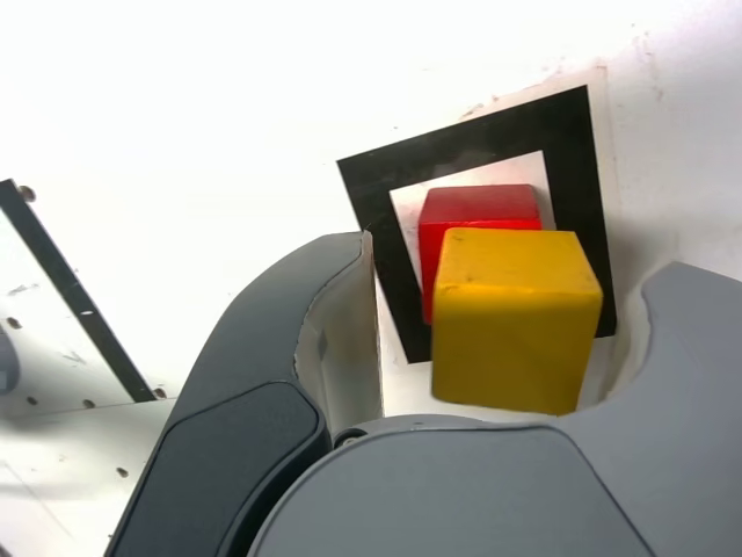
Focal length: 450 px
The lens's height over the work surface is 18 cm.
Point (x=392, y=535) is 15 cm above the work surface.
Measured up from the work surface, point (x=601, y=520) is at 15 cm.
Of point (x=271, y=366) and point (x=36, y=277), point (x=271, y=366) is higher.
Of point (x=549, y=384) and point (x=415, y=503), point (x=415, y=503) is higher.
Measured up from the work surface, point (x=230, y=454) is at 14 cm.
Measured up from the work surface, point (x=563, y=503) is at 15 cm.
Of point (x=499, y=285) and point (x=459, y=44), point (x=459, y=44) is lower.
